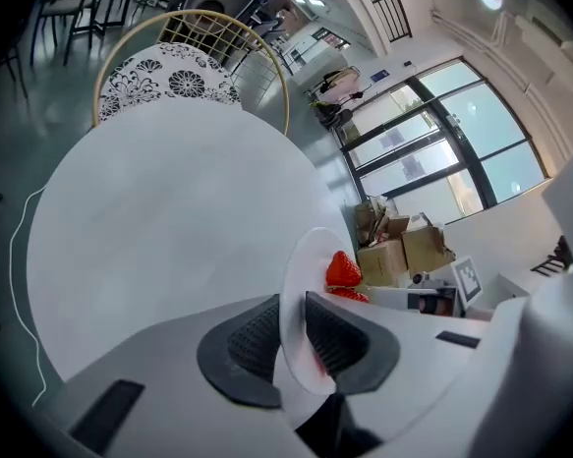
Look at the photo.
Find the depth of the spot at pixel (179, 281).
About 4 in.
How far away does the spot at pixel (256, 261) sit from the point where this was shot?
About 6 in.
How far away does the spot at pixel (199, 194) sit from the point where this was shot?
About 5 in.
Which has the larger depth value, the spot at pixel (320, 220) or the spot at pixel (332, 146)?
The spot at pixel (332, 146).
